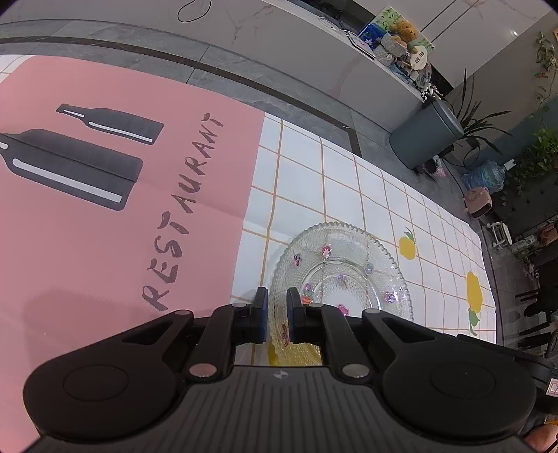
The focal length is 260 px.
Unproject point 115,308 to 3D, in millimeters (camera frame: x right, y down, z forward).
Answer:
(-95, 44, 123)

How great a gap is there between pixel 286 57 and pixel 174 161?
115.0 cm

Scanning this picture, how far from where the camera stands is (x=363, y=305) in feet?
0.69

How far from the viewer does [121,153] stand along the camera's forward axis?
0.16m

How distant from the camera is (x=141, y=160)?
164 millimetres

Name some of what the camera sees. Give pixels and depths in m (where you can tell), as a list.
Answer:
- clear beaded glass plate (344, 275)
- pink RESTAURANT panel (105, 195): 0.142 m
- bin (424, 138): 1.170 m
- long counter (296, 45): 0.966 m

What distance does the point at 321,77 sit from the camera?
3.669 feet

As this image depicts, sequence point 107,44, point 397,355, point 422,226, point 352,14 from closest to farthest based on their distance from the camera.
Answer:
1. point 397,355
2. point 422,226
3. point 107,44
4. point 352,14

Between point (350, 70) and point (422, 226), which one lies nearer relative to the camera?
point (422, 226)

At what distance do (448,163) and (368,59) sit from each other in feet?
4.47

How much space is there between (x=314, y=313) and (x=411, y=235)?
24.6 cm

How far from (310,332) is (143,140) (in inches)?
6.90

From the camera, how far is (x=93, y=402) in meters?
0.04

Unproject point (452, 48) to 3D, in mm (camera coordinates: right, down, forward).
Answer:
(1028, -1101, 996)

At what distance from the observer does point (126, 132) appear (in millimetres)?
165

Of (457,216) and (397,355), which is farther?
(457,216)

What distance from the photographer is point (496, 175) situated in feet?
5.39

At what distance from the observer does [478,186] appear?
5.298 feet
